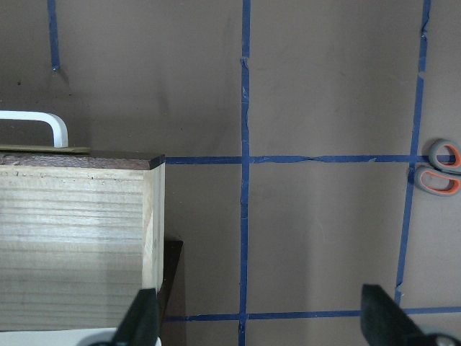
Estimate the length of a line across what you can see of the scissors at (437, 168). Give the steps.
Physical size ≈ 7.9 cm
Opposite edges: (437, 140), (437, 195)
Apparent size = 195 − 140 = 55 px
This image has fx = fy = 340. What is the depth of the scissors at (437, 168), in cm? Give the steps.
Depth = focal length × physical size ÷ apparent size = 340 × 7.9 ÷ 55 = 48.8 cm
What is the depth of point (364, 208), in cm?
48.4
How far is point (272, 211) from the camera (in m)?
0.48
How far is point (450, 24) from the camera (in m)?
0.44
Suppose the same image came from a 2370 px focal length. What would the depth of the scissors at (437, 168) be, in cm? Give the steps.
Depth = focal length × physical size ÷ apparent size = 2370 × 7.9 ÷ 55 = 340.4 cm
